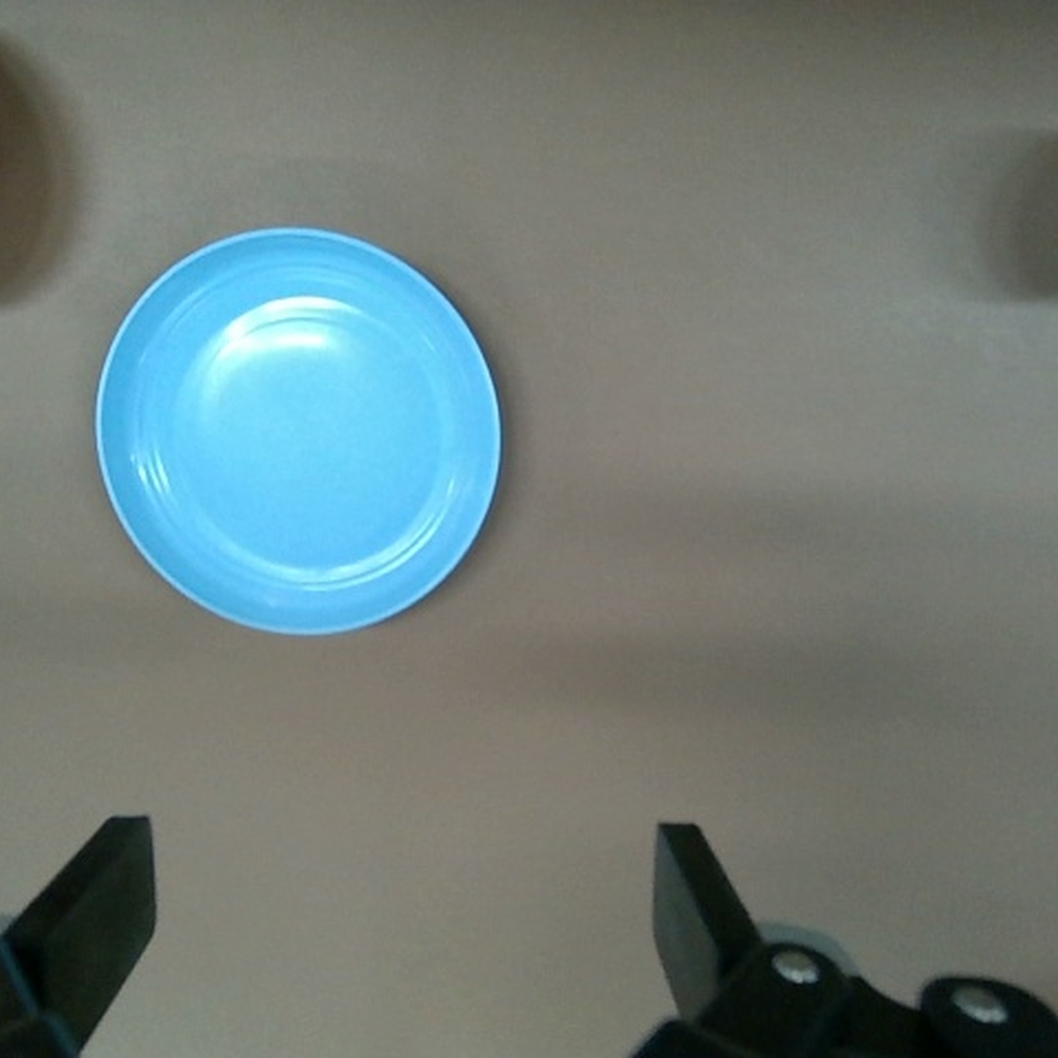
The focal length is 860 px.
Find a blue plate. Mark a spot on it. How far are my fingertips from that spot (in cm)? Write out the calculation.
Where the fingertips would meet: at (412, 843), depth ~ 16.4 cm
Blue plate: at (298, 435), depth ~ 43.4 cm
Forward = object depth - fingertip depth = 43.4 - 16.4 = 27.0 cm
Right of the fingertips ~ -7.5 cm
Down from the fingertips ~ -10.9 cm
Total distance = sqrt(forward**2 + right**2 + down**2) = sqrt(27.0**2 + (-7.5)**2 + (-10.9)**2) = 30.1 cm
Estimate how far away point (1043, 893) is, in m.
0.487
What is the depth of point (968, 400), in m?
0.430
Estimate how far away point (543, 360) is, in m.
0.430
